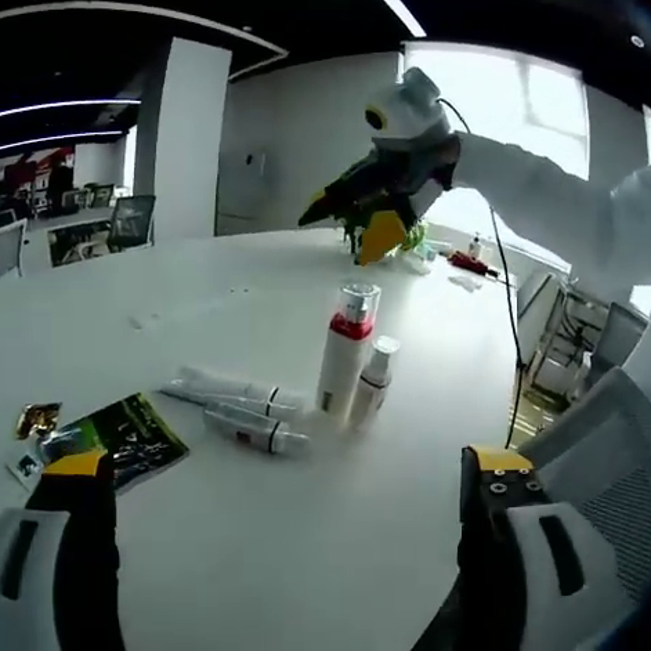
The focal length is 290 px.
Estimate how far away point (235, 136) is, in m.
3.308
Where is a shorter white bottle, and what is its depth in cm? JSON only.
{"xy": [375, 378], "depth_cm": 27.8}
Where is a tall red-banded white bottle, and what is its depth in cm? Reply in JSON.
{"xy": [350, 329], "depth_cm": 28.2}
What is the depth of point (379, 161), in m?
0.272
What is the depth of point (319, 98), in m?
2.464
